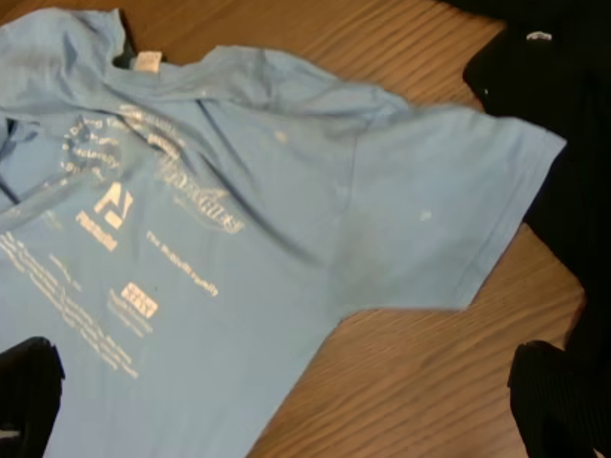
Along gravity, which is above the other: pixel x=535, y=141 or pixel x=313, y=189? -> pixel x=535, y=141
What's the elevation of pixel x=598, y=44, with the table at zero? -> about 3.3 centimetres
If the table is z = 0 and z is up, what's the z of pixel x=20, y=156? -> about 0.0 centimetres
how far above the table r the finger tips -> about 32.8 centimetres
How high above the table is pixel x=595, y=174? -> about 2.3 centimetres
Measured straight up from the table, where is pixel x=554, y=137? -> about 2.7 centimetres
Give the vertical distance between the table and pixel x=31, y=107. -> about 2.1 centimetres
